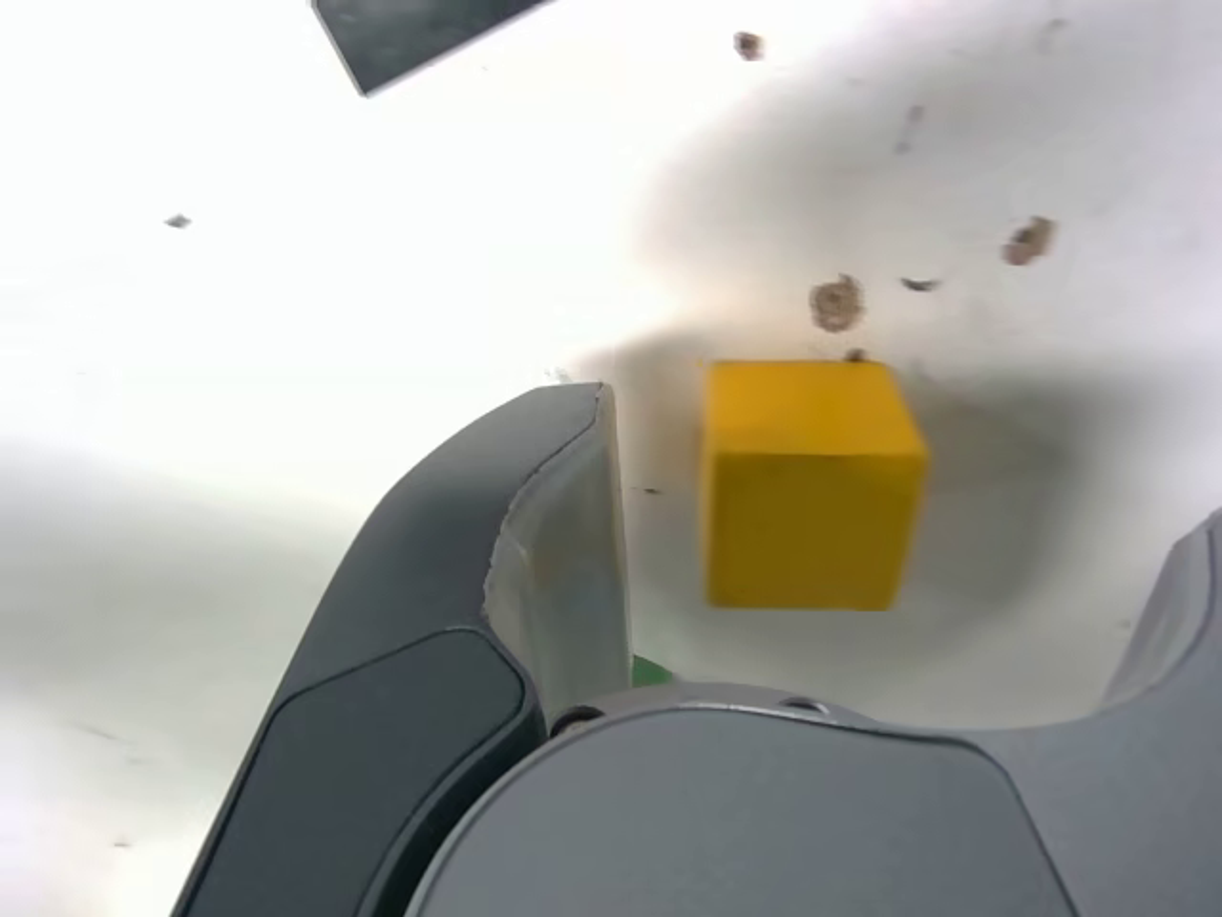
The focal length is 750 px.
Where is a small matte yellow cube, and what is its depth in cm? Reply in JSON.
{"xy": [812, 501], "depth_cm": 14.1}
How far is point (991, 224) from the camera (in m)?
0.151
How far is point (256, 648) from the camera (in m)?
0.237
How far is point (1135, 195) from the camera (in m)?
0.146
